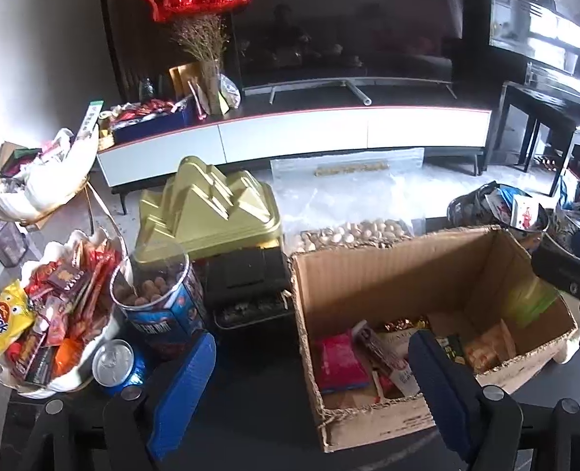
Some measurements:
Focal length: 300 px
### Checking: how far is the spot at pixel (x=434, y=188) from my camera right now? Round it. Write numbers in words.
one hundred twenty-nine centimetres

### Which is further into the scene, the spot at pixel (x=320, y=29) or the spot at pixel (x=74, y=376)?
the spot at pixel (x=320, y=29)

### does the spot at pixel (x=125, y=135) sit further than 200 centimetres away from the lens
Write 1 for yes and 0 for no.
0

### Say how far the spot at pixel (x=74, y=376) is from the spot at pixel (x=434, y=188). Round it. Write numbers in words.
one hundred forty-five centimetres

### The spot at pixel (x=470, y=209) — depth? Round it. Write numbers in words.
forty-six centimetres

### Find the distance between the spot at pixel (x=320, y=29) and the spot at pixel (x=470, y=209). Round it. Write numbers in words.
one hundred eighteen centimetres

### Check which of the spot at pixel (x=125, y=108) and the spot at pixel (x=359, y=384) is farther from the camera.
the spot at pixel (x=125, y=108)

